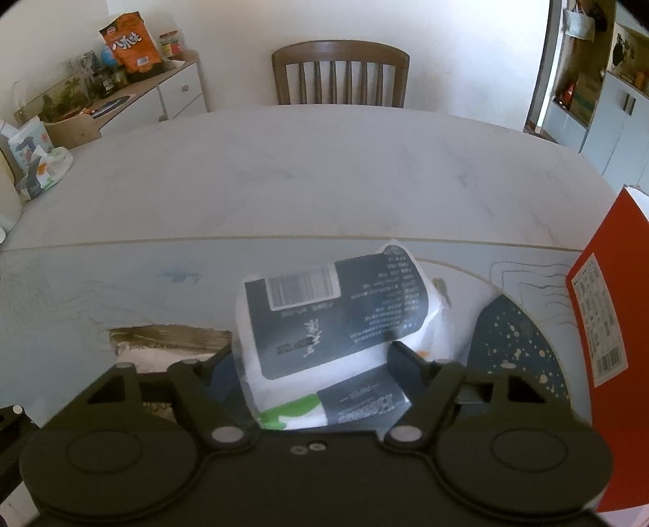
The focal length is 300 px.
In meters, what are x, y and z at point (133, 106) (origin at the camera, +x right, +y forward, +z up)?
(-0.463, 0.561, 0.429)

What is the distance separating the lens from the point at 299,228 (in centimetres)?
25.4

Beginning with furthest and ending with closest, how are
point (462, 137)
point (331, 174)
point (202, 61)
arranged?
point (202, 61) > point (462, 137) > point (331, 174)

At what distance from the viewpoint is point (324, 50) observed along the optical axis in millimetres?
791

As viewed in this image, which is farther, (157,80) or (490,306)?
(157,80)

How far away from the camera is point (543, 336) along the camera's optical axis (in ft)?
0.585

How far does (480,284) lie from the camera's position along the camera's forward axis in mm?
210

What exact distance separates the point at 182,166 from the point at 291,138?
0.466ft

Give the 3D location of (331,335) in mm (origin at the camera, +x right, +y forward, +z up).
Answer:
(5, 116, -23)

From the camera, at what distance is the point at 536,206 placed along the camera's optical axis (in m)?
0.270

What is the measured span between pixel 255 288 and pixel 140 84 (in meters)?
0.944

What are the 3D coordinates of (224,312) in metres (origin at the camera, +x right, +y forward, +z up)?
(-0.067, 0.206, -0.025)

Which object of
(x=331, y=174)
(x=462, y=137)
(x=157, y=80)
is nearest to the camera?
(x=331, y=174)

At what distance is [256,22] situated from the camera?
28.93 inches

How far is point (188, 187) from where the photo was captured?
0.305m

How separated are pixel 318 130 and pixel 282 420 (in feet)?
1.172

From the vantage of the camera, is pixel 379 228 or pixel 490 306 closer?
pixel 490 306

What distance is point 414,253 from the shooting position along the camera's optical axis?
0.232 meters

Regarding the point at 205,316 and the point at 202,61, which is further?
the point at 202,61

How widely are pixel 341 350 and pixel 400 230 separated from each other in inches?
6.26

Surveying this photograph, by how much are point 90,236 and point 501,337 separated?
40.6cm

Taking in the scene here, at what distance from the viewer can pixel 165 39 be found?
0.690 meters

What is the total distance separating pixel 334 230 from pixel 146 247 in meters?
0.174
